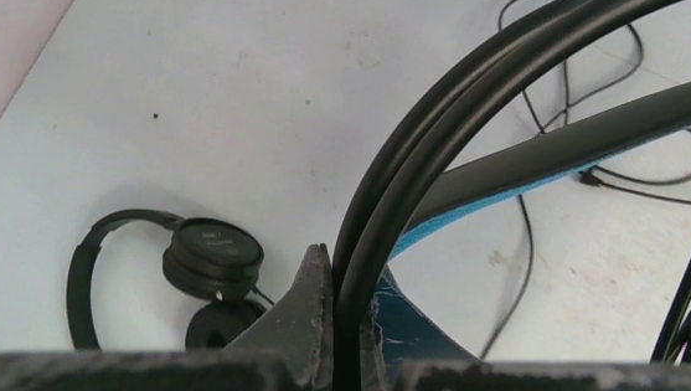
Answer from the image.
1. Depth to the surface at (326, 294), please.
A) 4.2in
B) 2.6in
A) 4.2in
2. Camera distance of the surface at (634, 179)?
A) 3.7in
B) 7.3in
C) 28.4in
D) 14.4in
D) 14.4in
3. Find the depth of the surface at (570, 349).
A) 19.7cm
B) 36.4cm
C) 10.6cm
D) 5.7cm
B) 36.4cm
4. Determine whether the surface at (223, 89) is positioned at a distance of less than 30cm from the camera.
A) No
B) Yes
A) No
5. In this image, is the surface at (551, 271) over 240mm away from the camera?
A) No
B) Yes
B) Yes
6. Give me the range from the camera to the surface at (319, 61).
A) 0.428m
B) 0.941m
A) 0.428m
